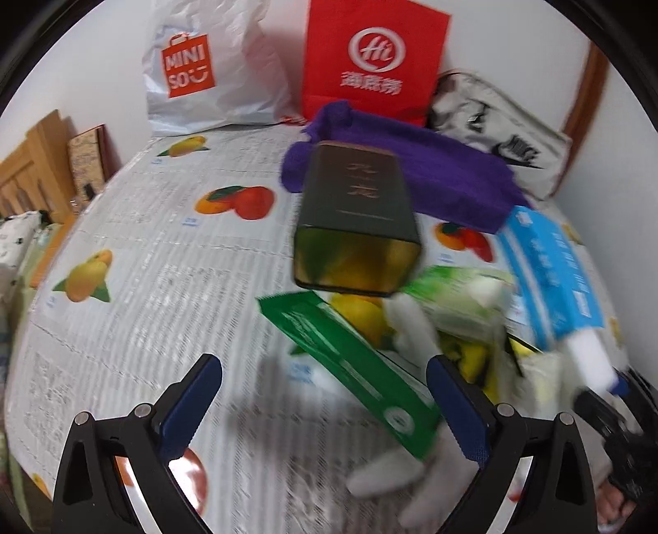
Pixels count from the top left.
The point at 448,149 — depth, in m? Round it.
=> 0.35m
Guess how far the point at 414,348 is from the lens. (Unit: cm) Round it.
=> 15cm
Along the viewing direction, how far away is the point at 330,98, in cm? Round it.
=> 34cm
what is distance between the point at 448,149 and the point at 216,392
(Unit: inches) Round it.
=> 18in
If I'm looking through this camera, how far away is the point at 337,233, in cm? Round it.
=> 14cm
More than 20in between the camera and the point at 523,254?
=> no
